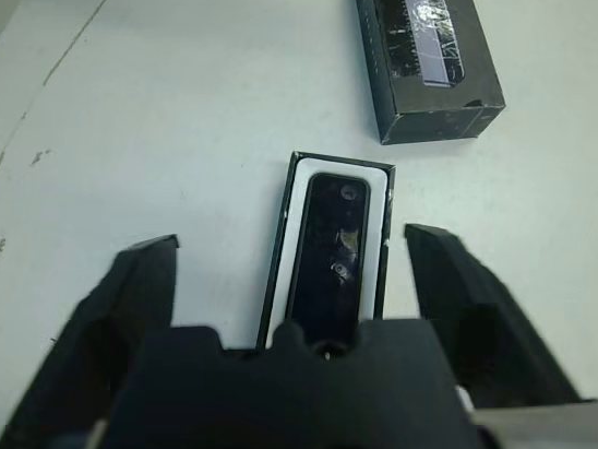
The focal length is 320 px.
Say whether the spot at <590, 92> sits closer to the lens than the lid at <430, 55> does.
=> no
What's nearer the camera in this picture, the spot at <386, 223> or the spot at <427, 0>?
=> spot at <386, 223>
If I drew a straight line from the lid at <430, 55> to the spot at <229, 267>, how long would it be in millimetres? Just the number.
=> 144
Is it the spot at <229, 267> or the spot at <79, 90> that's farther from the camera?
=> spot at <79, 90>
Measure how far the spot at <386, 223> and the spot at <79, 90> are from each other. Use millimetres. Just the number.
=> 184
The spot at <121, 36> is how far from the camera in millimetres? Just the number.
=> 199
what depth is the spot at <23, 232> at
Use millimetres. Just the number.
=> 161
